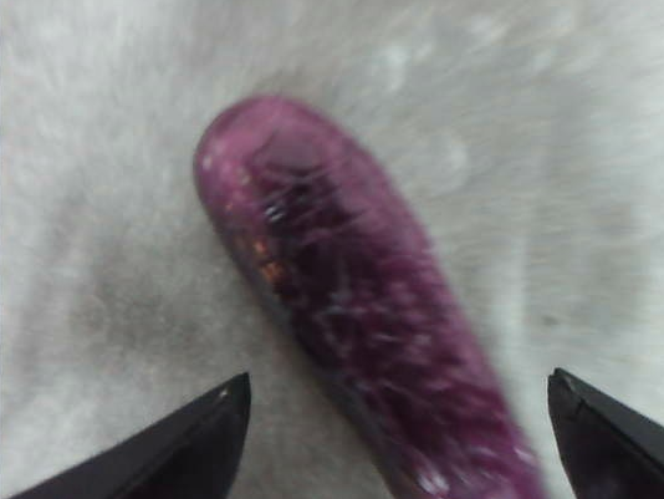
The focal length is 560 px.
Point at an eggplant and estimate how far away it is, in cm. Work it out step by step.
Position in the image: (367, 337)
Edges: (326, 389), (455, 303)
Apparent size = sqrt((455 - 326)**2 + (389 - 303)**2) = 155 px
Actual size ~ 3.8 cm
Distance = focal length * actual size / apparent size = 560 * 3.8 / 155 = 13.7 cm
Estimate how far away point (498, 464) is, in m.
0.134
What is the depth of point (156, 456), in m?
0.091
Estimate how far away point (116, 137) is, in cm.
15.2
